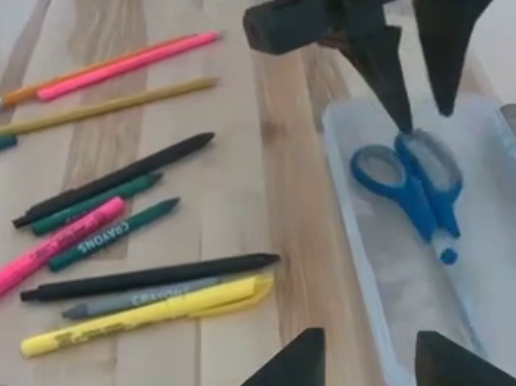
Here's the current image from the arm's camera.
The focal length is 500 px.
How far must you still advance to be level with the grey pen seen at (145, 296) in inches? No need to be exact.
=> 6 in
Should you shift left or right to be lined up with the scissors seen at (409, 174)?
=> right
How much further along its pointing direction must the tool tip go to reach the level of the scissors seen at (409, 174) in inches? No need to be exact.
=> 10 in
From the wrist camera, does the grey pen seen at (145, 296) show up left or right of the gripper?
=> left
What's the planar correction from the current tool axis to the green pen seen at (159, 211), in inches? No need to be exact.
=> 5 in left, then 1 in down
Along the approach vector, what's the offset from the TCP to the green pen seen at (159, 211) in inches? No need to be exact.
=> 8 in
